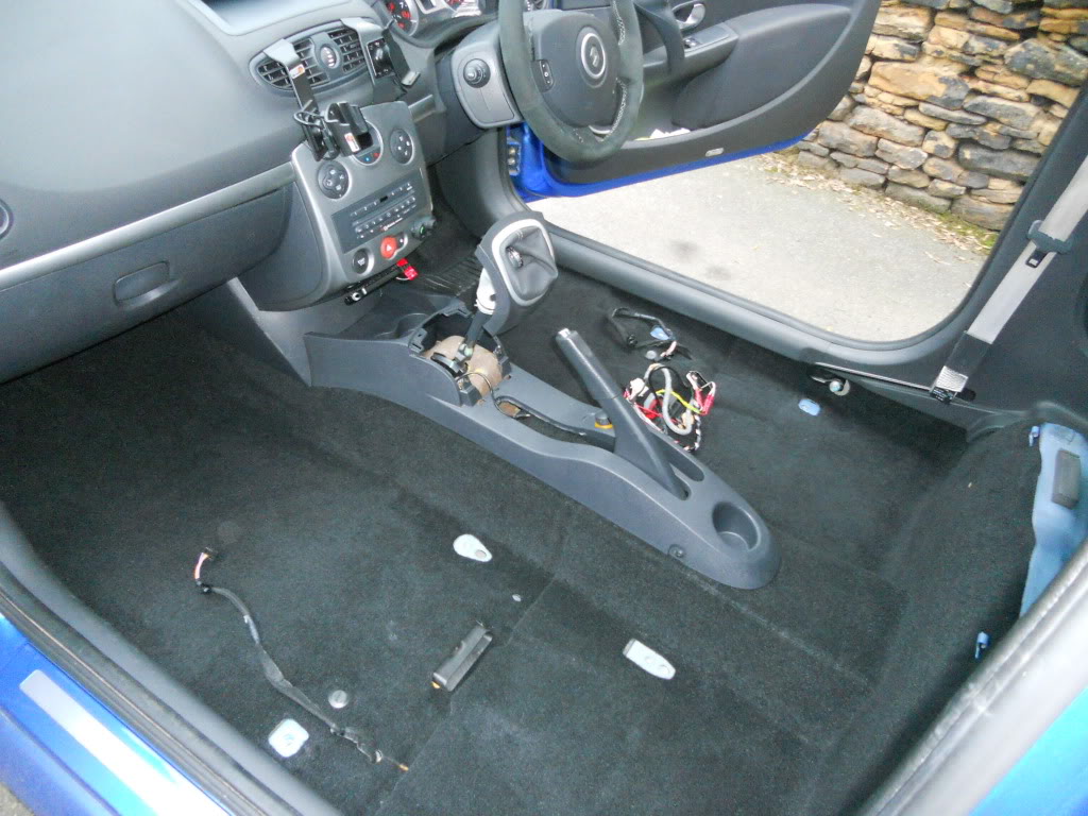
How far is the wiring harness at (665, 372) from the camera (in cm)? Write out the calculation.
Opposite edges: (605, 318), (703, 436)
Physical size ~ 28.2 cm
Size in the image = sqrt((703 - 605)**2 + (436 - 318)**2) = 153 px
Focal length ~ 850 px
Distance from the camera = focal length * physical size / size in the image = 850 * 28.2 / 153 = 156.7 cm
